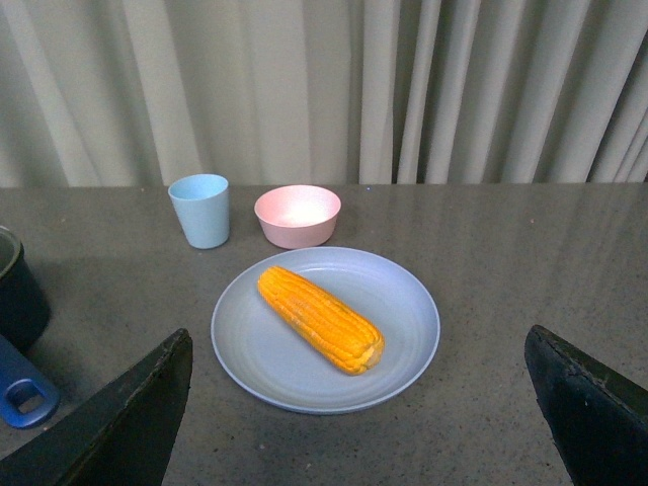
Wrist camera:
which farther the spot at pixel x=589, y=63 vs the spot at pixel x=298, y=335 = The spot at pixel x=589, y=63
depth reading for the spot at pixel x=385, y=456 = 30.6 cm
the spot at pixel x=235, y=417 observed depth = 33.3 cm
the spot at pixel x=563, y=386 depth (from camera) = 8.5 cm
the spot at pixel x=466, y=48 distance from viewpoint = 57.2 cm
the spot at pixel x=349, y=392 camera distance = 34.6 cm
